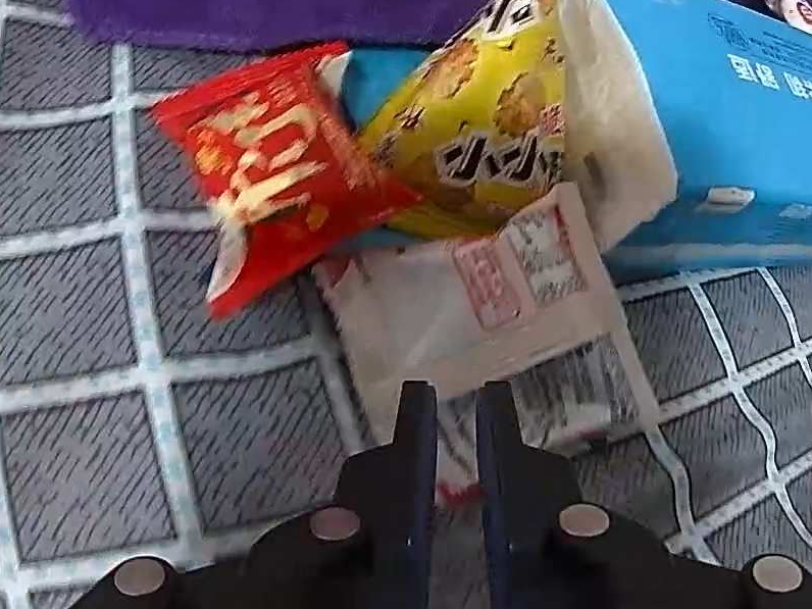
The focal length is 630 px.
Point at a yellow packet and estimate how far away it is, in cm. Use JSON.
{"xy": [474, 135], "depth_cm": 15.6}
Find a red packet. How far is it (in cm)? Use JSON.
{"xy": [281, 165], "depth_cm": 13.6}
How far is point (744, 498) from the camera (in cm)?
16.7
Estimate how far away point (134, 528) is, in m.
0.107
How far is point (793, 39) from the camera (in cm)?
20.1
